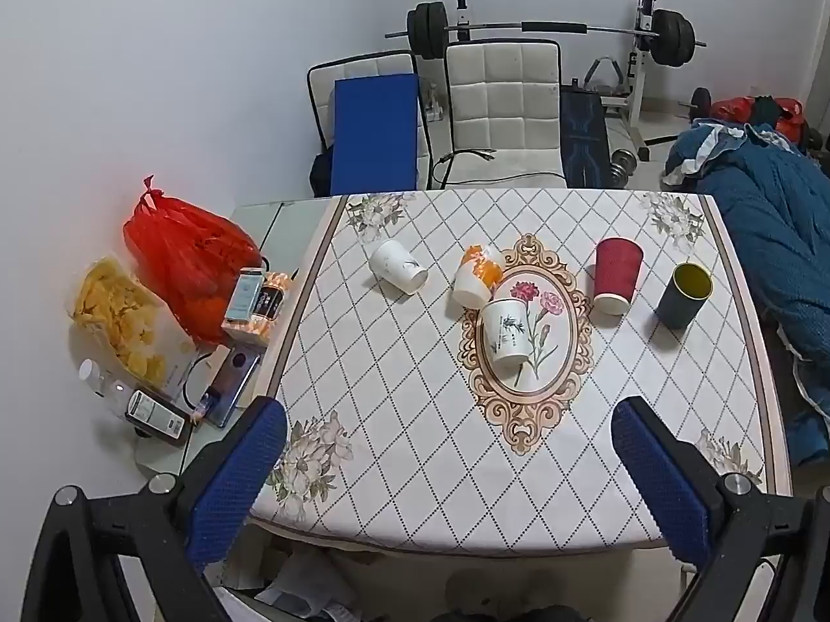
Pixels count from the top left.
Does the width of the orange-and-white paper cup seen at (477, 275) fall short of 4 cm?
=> No.
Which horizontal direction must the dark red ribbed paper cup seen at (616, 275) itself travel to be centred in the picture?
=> Left.
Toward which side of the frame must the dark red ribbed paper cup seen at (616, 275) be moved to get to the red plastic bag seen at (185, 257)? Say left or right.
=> Left.
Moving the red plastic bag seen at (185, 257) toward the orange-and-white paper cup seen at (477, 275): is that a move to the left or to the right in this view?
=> Right.
